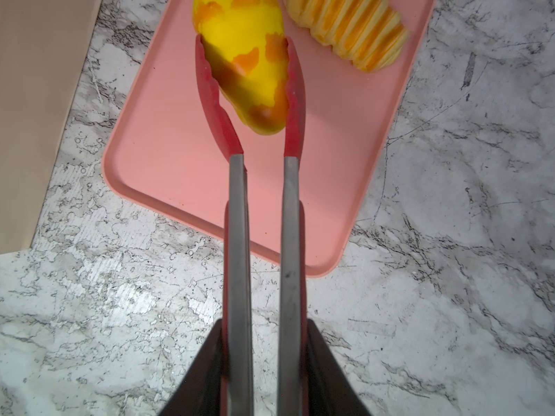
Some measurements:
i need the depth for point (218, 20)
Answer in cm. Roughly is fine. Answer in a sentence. Along the camera's viewing axis, point (218, 20) is 11 centimetres out.
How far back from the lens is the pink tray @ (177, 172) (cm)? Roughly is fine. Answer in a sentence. The depth of the pink tray @ (177, 172) is 25 centimetres.
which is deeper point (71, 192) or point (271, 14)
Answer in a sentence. Comparing point (271, 14) and point (71, 192), the more distant object is point (71, 192).
